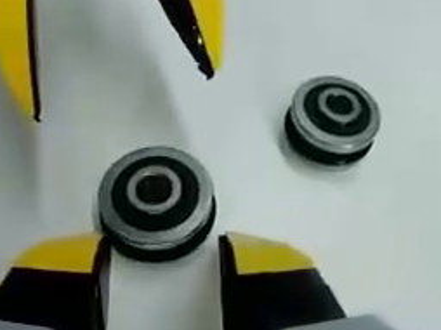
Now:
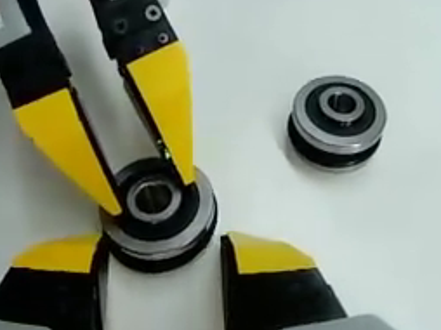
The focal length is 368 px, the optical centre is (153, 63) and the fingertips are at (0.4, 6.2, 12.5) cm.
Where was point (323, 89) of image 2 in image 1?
[322, 89]
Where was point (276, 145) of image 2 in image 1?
[273, 138]
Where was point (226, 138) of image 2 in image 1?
[225, 127]
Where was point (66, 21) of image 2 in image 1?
out of view
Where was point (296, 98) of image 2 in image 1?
[295, 94]
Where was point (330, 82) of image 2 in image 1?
[329, 82]
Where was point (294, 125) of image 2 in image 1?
[291, 121]
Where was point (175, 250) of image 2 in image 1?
[173, 241]
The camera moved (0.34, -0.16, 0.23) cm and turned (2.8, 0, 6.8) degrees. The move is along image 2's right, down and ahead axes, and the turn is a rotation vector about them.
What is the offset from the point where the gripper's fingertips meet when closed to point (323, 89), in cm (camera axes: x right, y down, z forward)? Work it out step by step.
Same point in image 1: (322, 89)
Lens distortion: too large to triangulate
Depth ≈ 14.9 cm
Right of the camera ≈ 7.5 cm
Down from the camera ≈ 1.2 cm
From the fingertips = (right, down, depth) - fingertips = (7.5, 1.2, 14.9) - (0.4, 6.2, 12.5) = (7.1, -5.0, 2.4) cm
If I closed now, would that point be between the fingertips? no
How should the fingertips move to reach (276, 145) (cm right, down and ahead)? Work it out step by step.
Same point in image 1: (273, 138)
Lens distortion: small
With the camera's turn undone = (273, 138) rotated by (-2.8, 0, -6.8) degrees = (283, 142)
Disparity in x = 283 - 276 = 7 px, too small to triangulate
Depth ≈ 15.2 cm
Right of the camera ≈ 5.4 cm
Down from the camera ≈ 3.6 cm
From the fingertips = (right, down, depth) - fingertips = (5.4, 3.6, 15.2) - (0.4, 6.2, 12.5) = (5.0, -2.6, 2.7) cm
If I closed now, would that point be between the fingertips? no
